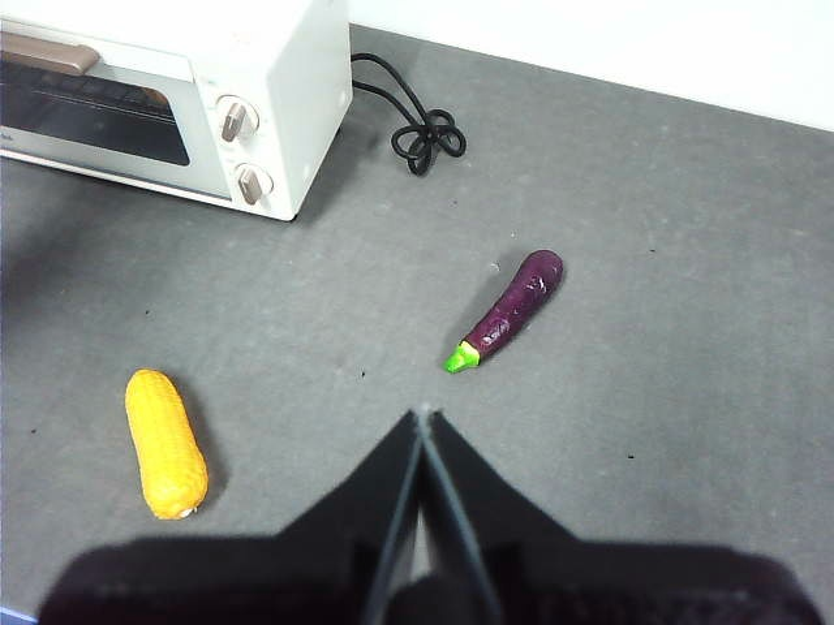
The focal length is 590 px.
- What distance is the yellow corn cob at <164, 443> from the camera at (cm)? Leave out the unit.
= 45.4
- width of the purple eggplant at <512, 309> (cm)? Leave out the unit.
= 3.3
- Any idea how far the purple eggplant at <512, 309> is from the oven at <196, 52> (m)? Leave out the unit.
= 0.338
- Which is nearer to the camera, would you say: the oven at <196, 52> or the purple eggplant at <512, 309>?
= oven
